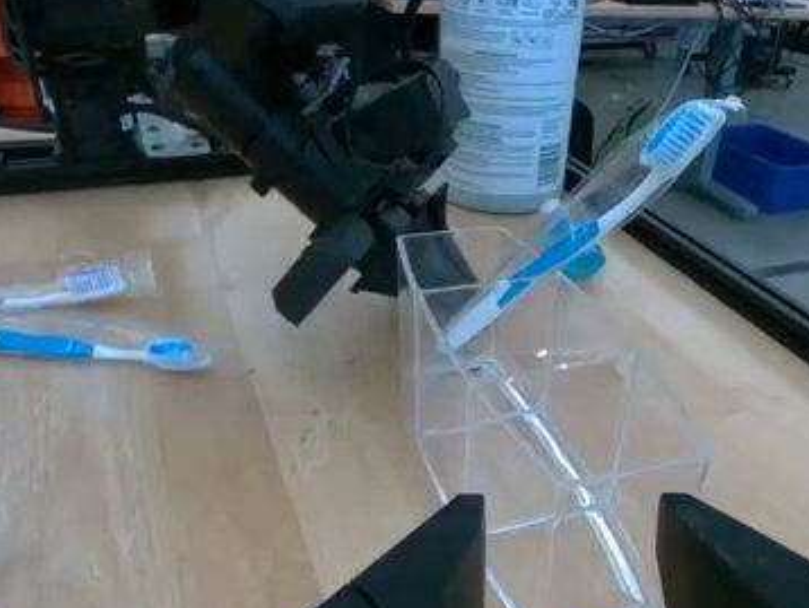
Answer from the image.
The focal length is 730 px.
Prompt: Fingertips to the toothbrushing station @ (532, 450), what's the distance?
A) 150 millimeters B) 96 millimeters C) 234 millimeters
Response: C) 234 millimeters

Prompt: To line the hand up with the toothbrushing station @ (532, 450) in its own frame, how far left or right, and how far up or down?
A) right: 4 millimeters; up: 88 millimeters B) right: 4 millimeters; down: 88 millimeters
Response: B) right: 4 millimeters; down: 88 millimeters

